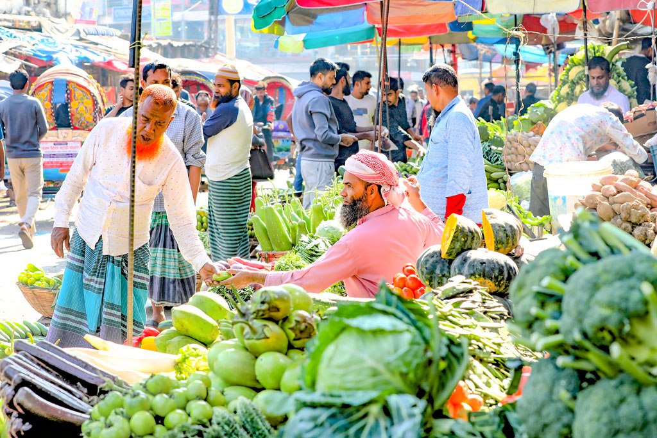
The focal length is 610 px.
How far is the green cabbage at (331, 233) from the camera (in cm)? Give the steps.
Edge pixels: (319, 224), (341, 237)
Actual span ≈ 19.9 cm
Apparent span = √((341 − 319)² + (237 − 224)²) = 26 px
Depth = focal length × actual span / apparent span = 610 × 19.9 / 26 = 466.9 cm
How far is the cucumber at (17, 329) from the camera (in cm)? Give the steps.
Edge pixels: (8, 321), (25, 338)
Actual span ≈ 15.8 cm
Apparent span = √((25 − 8)² + (338 − 321)²) = 24 px
Depth = focal length × actual span / apparent span = 610 × 15.8 / 24 = 401.6 cm
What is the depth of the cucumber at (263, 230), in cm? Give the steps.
Edge pixels: (255, 214), (267, 251)
Actual span ≈ 34.3 cm
Apparent span = √((267 − 255)² + (251 − 214)²) = 39 px
Depth = focal length × actual span / apparent span = 610 × 34.3 / 39 = 536.5 cm
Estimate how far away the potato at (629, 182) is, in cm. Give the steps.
Edge pixels: (618, 179), (638, 184)
Actual span ≈ 12.7 cm
Apparent span = √((638 − 618)² + (184 − 179)²) = 21 px
Depth = focal length × actual span / apparent span = 610 × 12.7 / 21 = 368.9 cm
